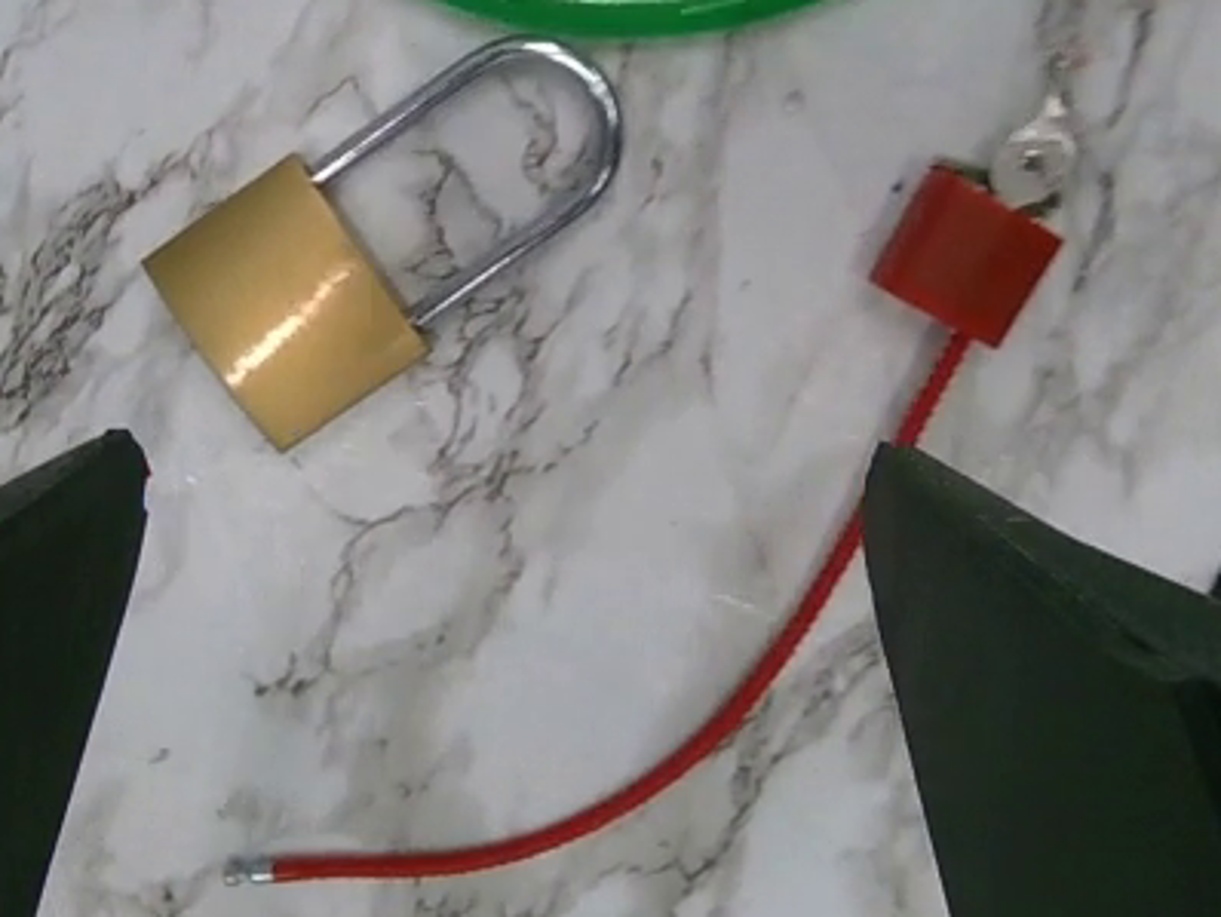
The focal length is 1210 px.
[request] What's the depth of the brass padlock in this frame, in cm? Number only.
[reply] 27.9
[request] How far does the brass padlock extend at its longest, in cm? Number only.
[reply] 11.3
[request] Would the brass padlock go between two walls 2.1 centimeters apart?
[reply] no
